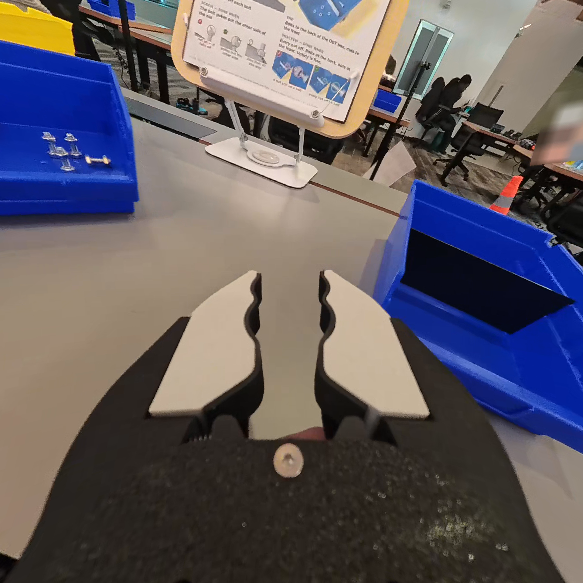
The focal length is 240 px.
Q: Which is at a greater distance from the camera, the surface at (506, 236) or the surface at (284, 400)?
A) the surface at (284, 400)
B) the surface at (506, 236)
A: B
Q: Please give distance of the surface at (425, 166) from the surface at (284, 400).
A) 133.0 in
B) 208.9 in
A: B
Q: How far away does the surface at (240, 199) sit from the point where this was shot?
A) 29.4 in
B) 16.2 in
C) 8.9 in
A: B
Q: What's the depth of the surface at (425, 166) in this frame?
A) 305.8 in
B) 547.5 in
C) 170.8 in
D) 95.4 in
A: C
